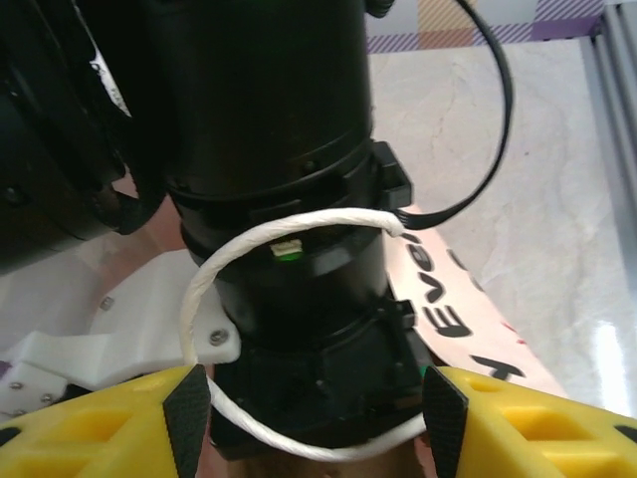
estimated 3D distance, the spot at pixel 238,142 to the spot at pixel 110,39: 0.03 m
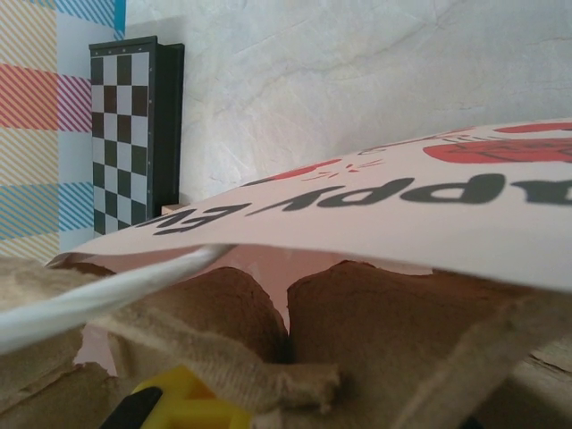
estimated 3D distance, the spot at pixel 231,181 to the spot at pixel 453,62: 0.27 m
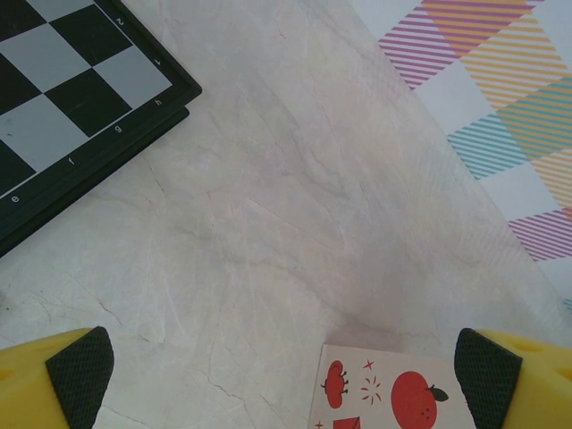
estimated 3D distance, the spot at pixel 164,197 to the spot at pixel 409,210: 0.31 m
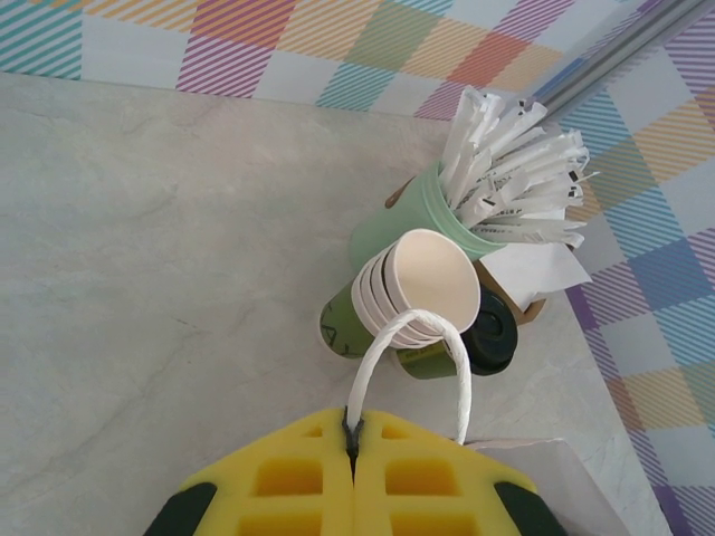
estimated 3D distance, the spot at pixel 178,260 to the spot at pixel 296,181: 0.17 m
